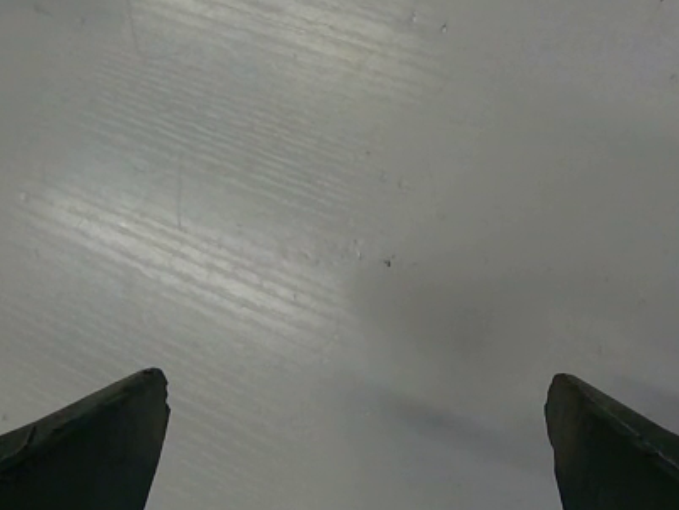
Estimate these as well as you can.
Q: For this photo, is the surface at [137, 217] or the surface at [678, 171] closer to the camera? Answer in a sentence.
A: Of the surface at [137, 217] and the surface at [678, 171], the shallower in depth is the surface at [678, 171].
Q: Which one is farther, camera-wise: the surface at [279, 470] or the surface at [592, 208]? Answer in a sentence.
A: In this photo, of the surface at [279, 470] and the surface at [592, 208], the more distant one is the surface at [279, 470].
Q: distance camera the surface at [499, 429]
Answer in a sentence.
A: The surface at [499, 429] lies at roughly 19.9 cm from the camera.
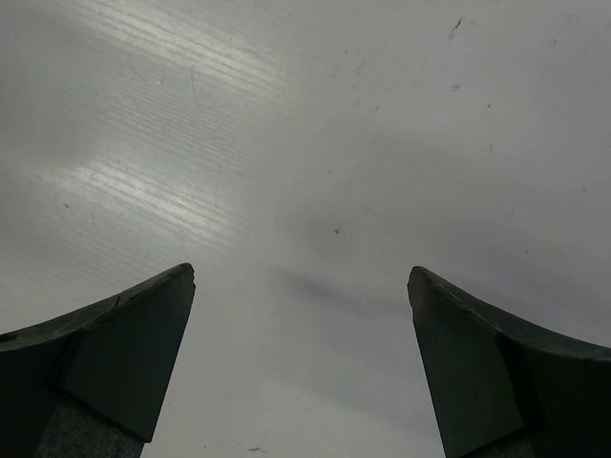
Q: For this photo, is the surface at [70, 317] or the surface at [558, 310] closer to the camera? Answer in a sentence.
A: Of the surface at [70, 317] and the surface at [558, 310], the shallower in depth is the surface at [70, 317].
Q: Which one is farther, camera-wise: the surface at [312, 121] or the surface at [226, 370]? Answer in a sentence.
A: In this photo, of the surface at [312, 121] and the surface at [226, 370], the more distant one is the surface at [226, 370].
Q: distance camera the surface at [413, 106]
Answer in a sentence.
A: The surface at [413, 106] lies at roughly 19.7 cm from the camera.
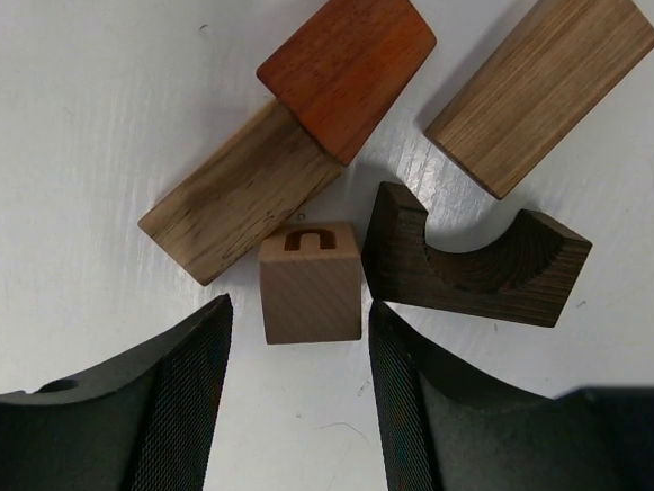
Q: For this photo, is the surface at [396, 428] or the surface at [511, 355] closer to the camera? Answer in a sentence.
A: Of the surface at [396, 428] and the surface at [511, 355], the shallower in depth is the surface at [396, 428].
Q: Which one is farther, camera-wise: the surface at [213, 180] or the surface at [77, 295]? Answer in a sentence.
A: In this photo, of the surface at [213, 180] and the surface at [77, 295], the more distant one is the surface at [77, 295].
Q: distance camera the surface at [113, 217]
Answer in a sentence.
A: The surface at [113, 217] lies at roughly 14.7 cm from the camera.
